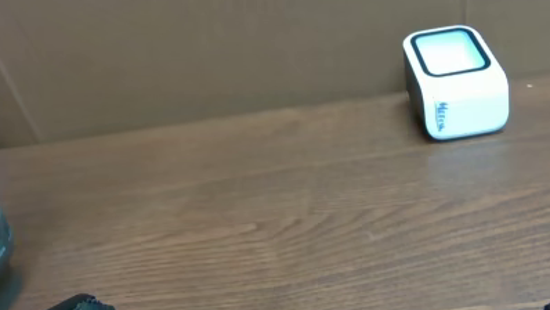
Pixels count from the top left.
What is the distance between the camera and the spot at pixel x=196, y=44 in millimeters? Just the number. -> 624
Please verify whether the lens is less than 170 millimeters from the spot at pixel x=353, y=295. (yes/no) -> no
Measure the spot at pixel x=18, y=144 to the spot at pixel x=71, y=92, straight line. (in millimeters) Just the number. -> 145
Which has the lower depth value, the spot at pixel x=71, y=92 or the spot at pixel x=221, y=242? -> spot at pixel x=221, y=242
